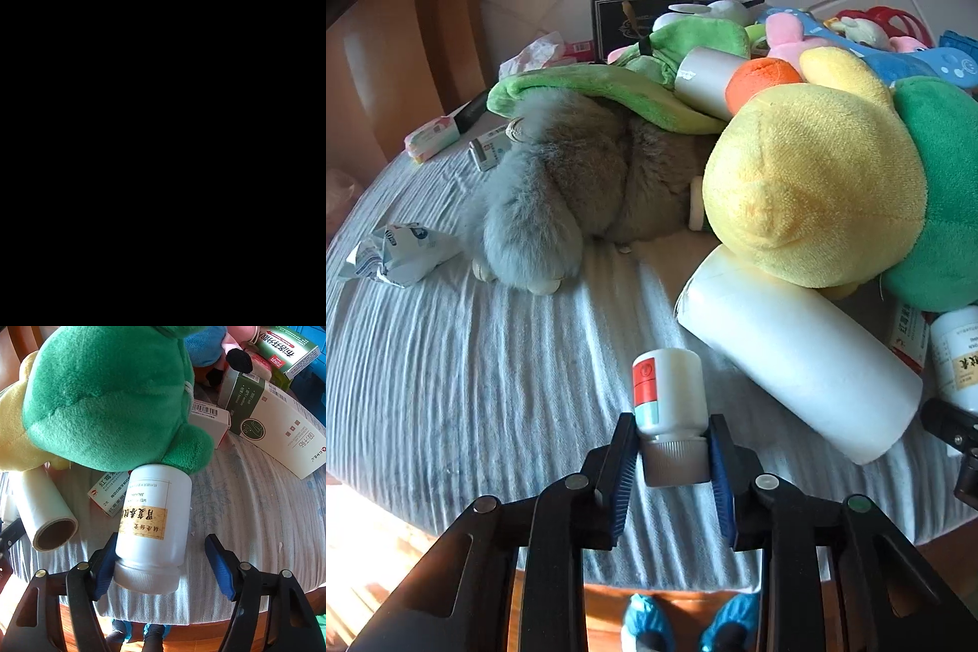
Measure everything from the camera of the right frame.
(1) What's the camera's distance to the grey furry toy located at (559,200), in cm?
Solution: around 12.1 cm
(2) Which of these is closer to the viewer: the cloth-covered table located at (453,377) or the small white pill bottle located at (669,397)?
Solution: the small white pill bottle
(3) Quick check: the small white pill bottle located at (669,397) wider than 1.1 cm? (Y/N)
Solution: Y
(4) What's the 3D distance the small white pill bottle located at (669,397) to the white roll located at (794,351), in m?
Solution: around 0.047 m
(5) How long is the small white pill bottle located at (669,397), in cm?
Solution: around 5.0 cm
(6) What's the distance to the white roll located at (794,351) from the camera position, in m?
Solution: around 0.104 m
